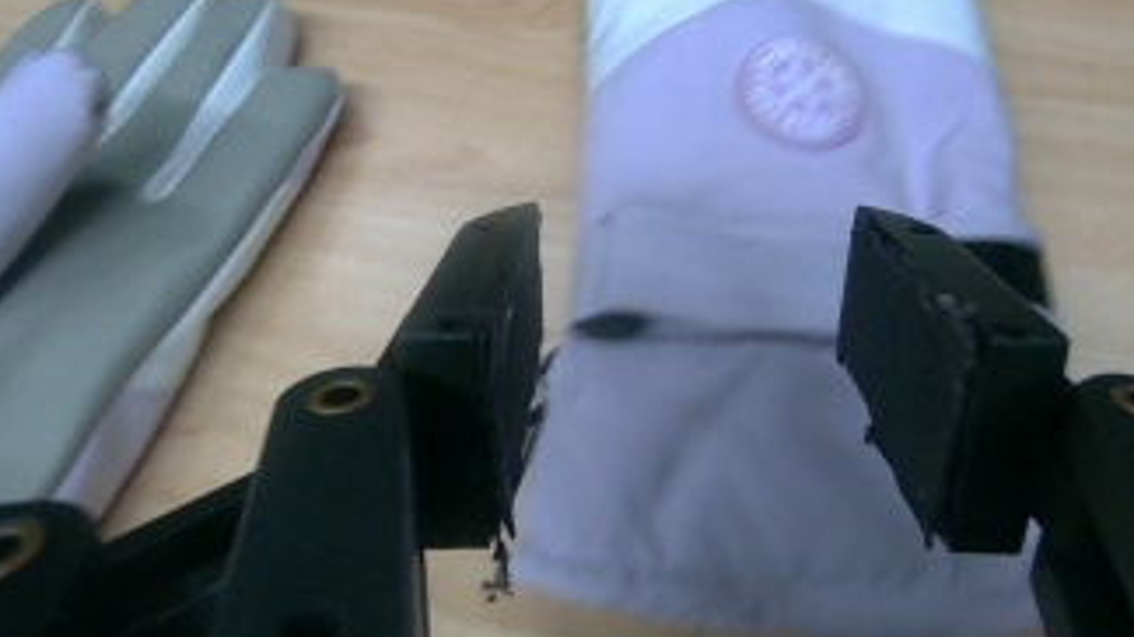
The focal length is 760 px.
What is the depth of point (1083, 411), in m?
0.066
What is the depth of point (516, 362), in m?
0.082
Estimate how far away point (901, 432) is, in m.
0.081
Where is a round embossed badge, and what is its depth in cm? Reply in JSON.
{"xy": [803, 99], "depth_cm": 17.4}
